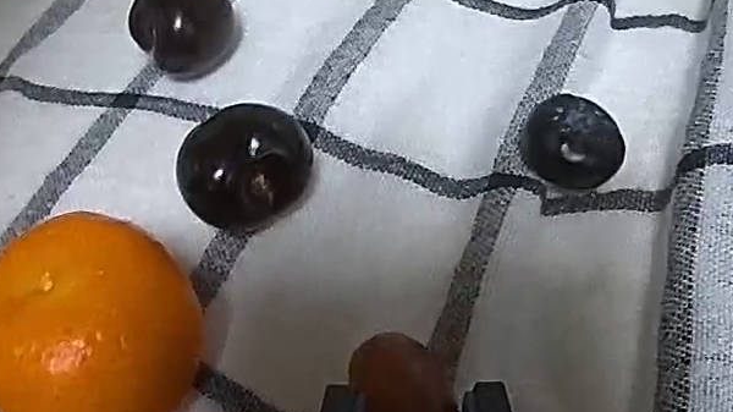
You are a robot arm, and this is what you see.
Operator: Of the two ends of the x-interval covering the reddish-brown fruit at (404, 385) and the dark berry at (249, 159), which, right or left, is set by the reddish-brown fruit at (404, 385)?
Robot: Right.
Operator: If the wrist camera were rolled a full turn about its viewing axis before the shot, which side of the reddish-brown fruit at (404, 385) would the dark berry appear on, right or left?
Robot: Left.
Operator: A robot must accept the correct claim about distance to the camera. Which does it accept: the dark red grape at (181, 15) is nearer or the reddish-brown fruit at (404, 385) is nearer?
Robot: The reddish-brown fruit is nearer.
